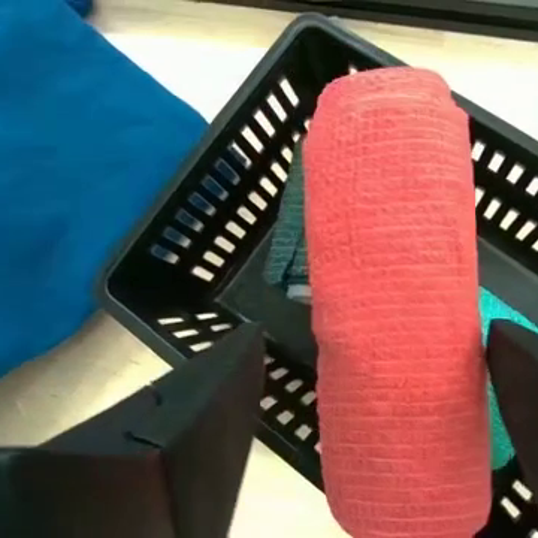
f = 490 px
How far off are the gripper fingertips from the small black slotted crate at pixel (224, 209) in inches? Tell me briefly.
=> The small black slotted crate at pixel (224, 209) lies roughly 3.5 inches from the fingertips.
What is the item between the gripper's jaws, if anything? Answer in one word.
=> Towel
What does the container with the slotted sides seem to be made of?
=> It seems to be made of plastic.
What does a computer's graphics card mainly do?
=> Renders images for display
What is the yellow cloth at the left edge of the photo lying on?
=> That cloth is blue, on a pale surface.
